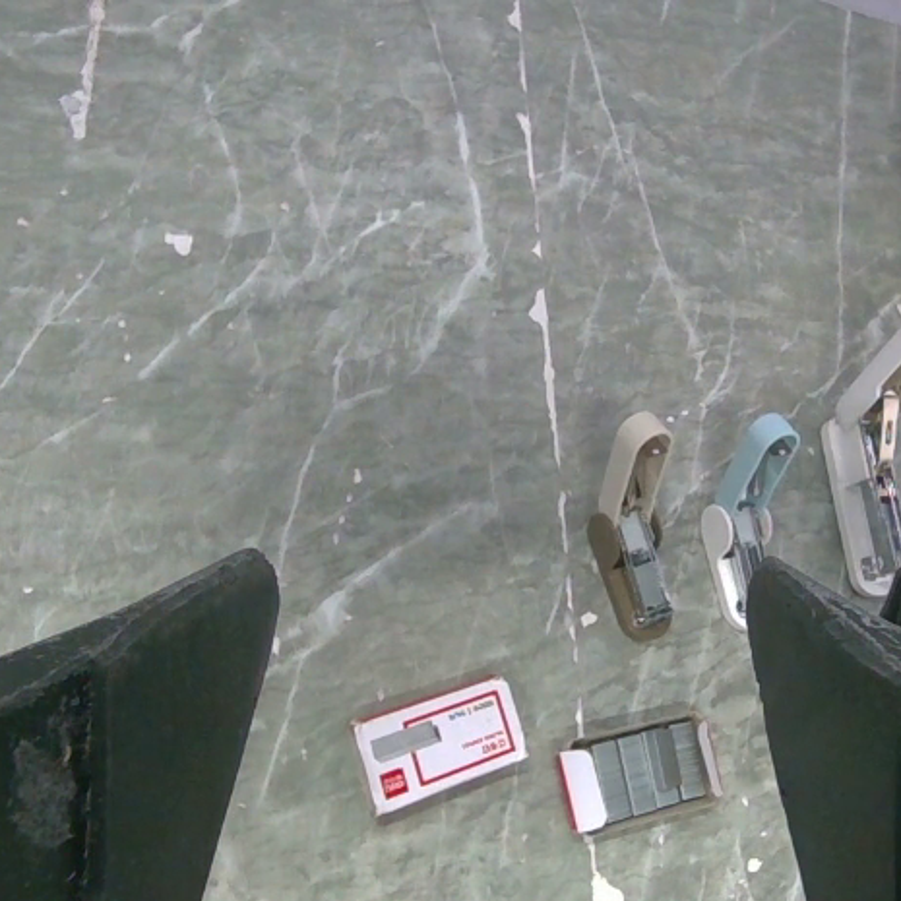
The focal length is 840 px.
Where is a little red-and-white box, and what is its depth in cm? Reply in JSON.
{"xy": [444, 741], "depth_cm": 34.8}
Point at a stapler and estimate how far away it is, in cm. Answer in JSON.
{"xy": [735, 524], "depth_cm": 42.5}
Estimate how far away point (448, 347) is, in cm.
42.0
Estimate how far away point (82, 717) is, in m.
0.087
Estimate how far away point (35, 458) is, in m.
0.337
